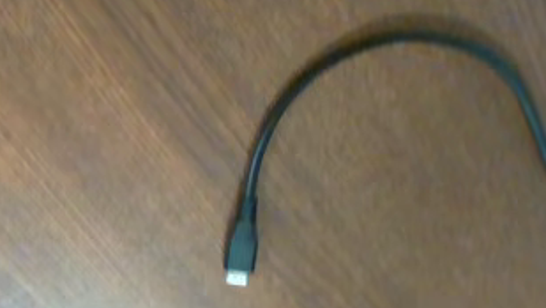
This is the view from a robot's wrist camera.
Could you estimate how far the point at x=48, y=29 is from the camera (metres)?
0.231 m

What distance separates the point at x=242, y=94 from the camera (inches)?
10.6 in

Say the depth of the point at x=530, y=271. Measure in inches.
14.1 in

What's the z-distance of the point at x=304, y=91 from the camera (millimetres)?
279 mm

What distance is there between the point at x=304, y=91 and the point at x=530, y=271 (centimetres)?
18.4 cm

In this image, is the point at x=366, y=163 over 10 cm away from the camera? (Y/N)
Y

